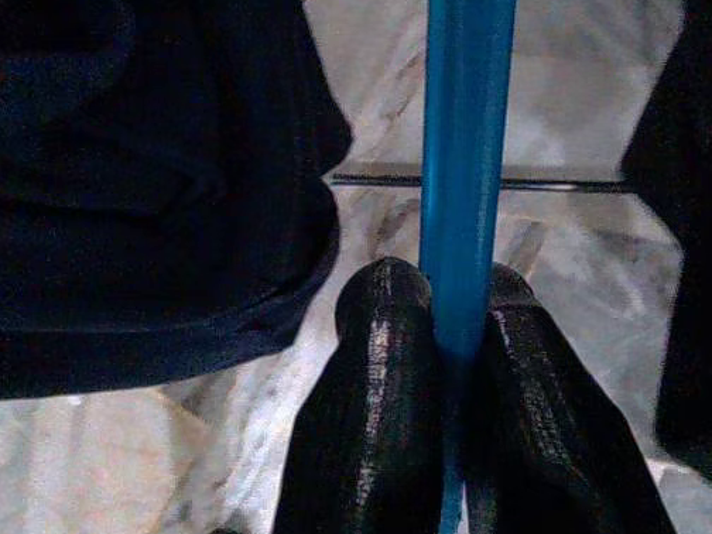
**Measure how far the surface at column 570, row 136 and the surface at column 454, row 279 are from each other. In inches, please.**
Roughly 34.7 inches.

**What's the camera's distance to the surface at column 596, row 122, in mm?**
Roughly 862 millimeters.

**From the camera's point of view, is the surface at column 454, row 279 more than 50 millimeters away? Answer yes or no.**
Yes.

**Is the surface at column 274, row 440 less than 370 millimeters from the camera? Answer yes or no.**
No.

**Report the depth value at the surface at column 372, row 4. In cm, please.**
Roughly 102.6 centimeters.

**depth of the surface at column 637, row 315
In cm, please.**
Roughly 76.5 centimeters.

